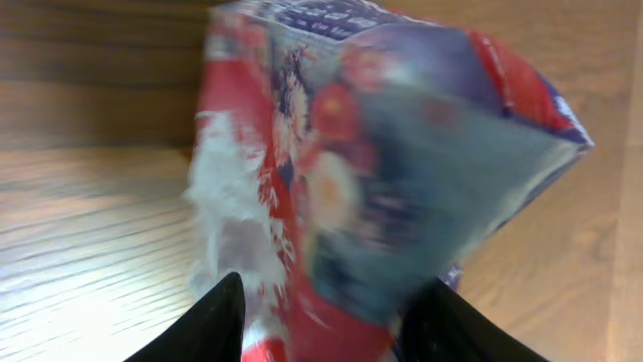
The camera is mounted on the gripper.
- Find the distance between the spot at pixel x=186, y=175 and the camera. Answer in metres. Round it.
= 0.15
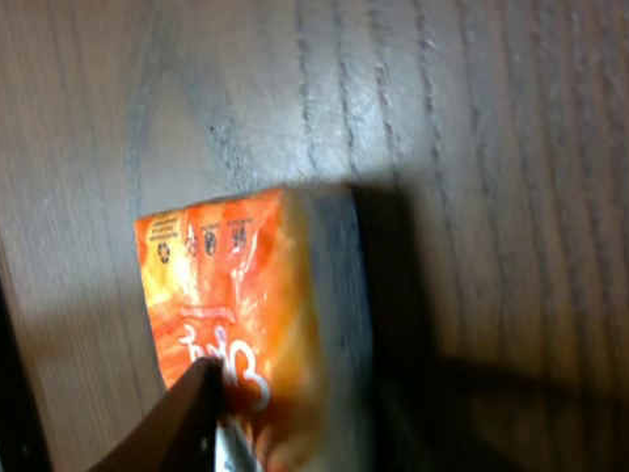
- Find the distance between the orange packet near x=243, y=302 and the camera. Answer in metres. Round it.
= 0.07
